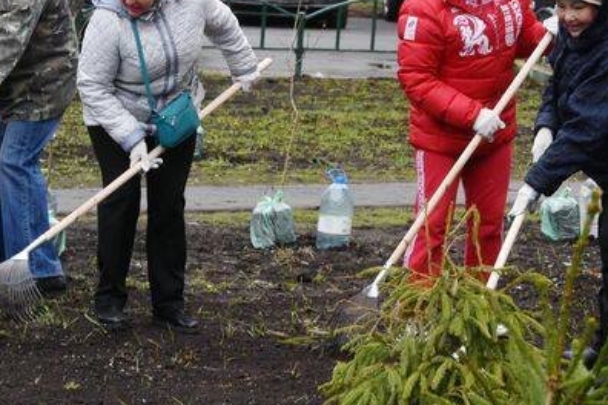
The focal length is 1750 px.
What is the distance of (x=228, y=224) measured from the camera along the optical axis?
31.9ft

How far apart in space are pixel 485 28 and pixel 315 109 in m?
8.12

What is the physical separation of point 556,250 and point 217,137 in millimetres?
4227

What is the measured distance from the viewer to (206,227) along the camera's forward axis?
378 inches

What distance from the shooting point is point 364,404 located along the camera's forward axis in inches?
199

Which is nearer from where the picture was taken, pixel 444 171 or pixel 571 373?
pixel 571 373

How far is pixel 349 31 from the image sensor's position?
75.2 feet

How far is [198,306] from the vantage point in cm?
781

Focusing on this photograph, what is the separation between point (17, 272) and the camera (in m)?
7.31

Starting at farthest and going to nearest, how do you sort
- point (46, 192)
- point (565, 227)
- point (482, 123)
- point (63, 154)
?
point (63, 154), point (565, 227), point (46, 192), point (482, 123)

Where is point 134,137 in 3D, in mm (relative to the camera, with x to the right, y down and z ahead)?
(-666, -256, 6920)

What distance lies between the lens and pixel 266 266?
872 cm

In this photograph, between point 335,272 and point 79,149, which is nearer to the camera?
point 335,272

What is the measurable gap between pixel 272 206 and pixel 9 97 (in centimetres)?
184

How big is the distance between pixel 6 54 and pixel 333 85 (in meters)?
9.20

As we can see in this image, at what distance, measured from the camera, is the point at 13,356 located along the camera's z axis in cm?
689

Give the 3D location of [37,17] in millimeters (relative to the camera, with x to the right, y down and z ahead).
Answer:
(-1130, -785, 7504)

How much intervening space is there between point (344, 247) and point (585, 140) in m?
3.23

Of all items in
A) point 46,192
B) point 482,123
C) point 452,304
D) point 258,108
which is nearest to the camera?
point 452,304

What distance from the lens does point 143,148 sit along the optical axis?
22.8 feet

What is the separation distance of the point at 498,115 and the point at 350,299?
1143 millimetres

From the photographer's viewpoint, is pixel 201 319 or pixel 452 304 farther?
pixel 201 319

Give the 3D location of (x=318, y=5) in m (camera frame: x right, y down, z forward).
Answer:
(0.20, -2.62, 23.33)
